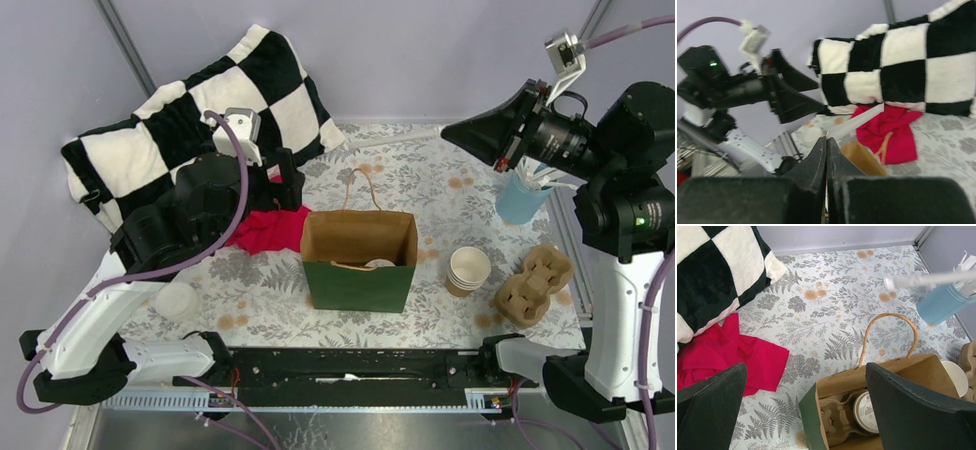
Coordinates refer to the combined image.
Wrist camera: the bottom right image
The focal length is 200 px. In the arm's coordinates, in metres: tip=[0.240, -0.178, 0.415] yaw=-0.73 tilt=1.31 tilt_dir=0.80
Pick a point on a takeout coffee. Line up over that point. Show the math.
Takeout coffee: pixel (867, 412)
Spot straight below the gripper: (781, 412)
Offset right in the picture ~ 0.179 m
Offset up in the picture ~ -0.006 m
Picture right, in the arm's axes = (cos(yaw), sin(yaw)) = (cos(-0.73), sin(-0.73)) = (0.745, -0.667)
Picture up, in the arm's axes = (-sin(yaw), cos(yaw)) = (0.667, 0.745)
Move = offset right * picture right + offset up * picture up = 0.179 * (0.745, -0.667) + (-0.006) * (0.667, 0.745) = (0.129, -0.124) m
New position = tip + move = (0.240, -0.178) + (0.129, -0.124) = (0.369, -0.302) m
Distance to move = sqrt(0.129**2 + (-0.124)**2) = 0.179 m
Already lined up (within 0.02 m)? 0.179 >= 0.02, so no
